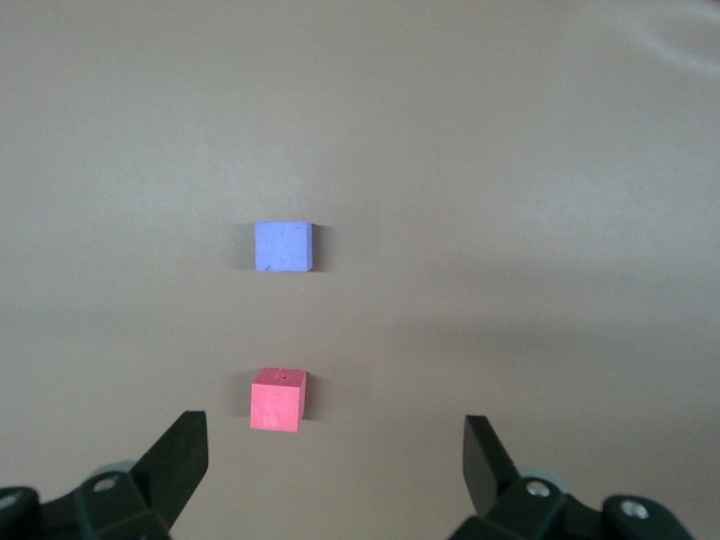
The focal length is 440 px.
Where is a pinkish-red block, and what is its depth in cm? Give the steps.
Pixel: (278, 388)
Opposite edges: (275, 430), (280, 368)
Span in the image = √((280 − 275)² + (430 − 368)²) = 62 px
True span ≈ 7.9 cm
Depth = focal length × true span ÷ span in the image = 440 × 7.9 ÷ 62 = 56.1 cm
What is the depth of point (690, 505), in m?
0.616
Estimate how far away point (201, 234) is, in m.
0.577
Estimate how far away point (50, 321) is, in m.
0.590
